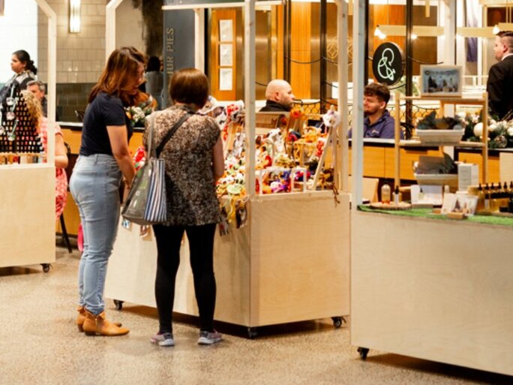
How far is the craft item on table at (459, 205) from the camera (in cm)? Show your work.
Endpoints: (441, 204), (477, 204)
Actual size ≈ 17.3 cm
Size in pixels = 477 − 441 = 36 px
Focal length ≈ 1580 px
Depth = focal length × actual size / size in pixels = 1580 × 17.3 / 36 = 759.3 cm
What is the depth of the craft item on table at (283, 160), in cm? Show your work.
Endpoints: (273, 162), (294, 162)
Actual size ≈ 12.5 cm
Size in pixels = 294 − 273 = 21 px
Depth = focal length × actual size / size in pixels = 1580 × 12.5 / 21 = 940.5 cm
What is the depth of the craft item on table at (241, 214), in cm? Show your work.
Endpoints: (241, 200), (240, 227)
Actual size ≈ 15.6 cm
Size in pixels = √((241 − 240)² + (227 − 200)²) = 27 px
Depth = focal length × actual size / size in pixels = 1580 × 15.6 / 27 = 912.9 cm
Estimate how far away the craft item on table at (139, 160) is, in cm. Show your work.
Endpoints: (138, 147), (138, 169)
Actual size ≈ 13.6 cm
Size in pixels = 169 − 147 = 22 px
Depth = focal length × actual size / size in pixels = 1580 × 13.6 / 22 = 976.7 cm
